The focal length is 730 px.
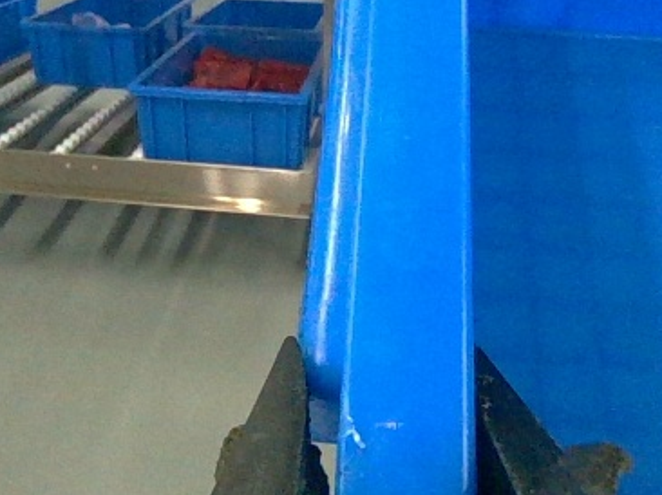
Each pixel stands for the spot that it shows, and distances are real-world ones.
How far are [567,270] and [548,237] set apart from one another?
0.045 ft

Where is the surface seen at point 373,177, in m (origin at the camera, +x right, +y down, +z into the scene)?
(0.005, -0.009, 0.092)

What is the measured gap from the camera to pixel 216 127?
132.0 centimetres

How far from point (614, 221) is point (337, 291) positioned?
21.2cm

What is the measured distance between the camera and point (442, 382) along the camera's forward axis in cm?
8.1

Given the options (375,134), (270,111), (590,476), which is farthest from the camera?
(270,111)

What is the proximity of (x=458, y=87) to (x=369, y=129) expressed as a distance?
0.56 inches

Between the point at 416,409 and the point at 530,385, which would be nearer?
the point at 416,409

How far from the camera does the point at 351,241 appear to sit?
0.089 meters

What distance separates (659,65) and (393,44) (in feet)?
0.795

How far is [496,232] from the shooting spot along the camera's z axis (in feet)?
0.852

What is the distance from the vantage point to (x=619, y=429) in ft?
0.768

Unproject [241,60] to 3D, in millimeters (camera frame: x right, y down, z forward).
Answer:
(-204, -428, 1647)

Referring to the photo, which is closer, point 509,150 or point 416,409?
point 416,409

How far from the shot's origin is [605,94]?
29.8cm

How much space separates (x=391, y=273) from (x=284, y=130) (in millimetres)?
1244

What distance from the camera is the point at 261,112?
50.95 inches

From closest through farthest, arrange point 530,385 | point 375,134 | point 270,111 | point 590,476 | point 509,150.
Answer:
point 590,476
point 375,134
point 530,385
point 509,150
point 270,111

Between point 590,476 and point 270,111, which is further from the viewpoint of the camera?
point 270,111

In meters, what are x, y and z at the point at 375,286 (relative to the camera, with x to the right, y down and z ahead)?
(0.005, 0.004, 0.085)

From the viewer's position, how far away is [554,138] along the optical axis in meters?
0.289

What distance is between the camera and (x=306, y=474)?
82 millimetres

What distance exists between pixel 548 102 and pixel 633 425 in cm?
13.0
